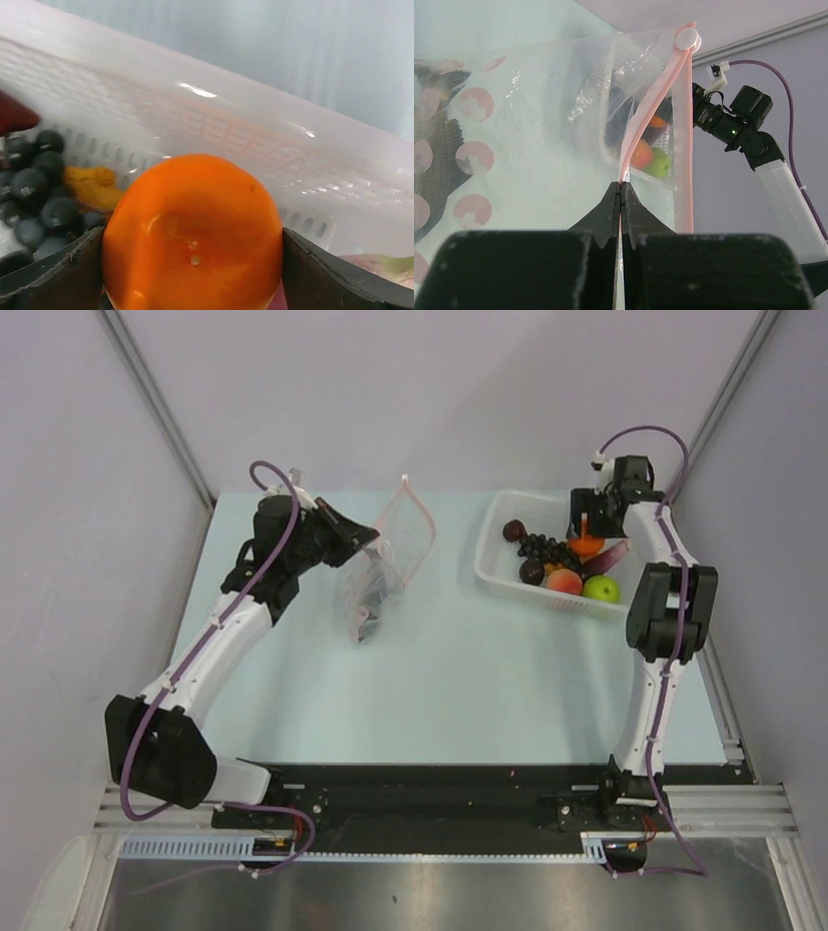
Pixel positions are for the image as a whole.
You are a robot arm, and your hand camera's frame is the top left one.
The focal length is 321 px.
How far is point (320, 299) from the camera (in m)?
0.098
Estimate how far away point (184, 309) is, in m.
0.116
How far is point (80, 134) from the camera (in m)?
0.208
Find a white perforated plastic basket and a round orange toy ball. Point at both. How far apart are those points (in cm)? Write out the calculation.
White perforated plastic basket: pixel (176, 106), depth ≈ 12.4 cm
Round orange toy ball: pixel (185, 220), depth ≈ 11.5 cm
Gap in the image plane ≈ 4.4 cm
Depth gap = 12.4 - 11.5 = 0.9 cm
Total distance = √(gap in the image plane² + depth gap²) = √(4.4² + 0.9²) = 4.5 cm
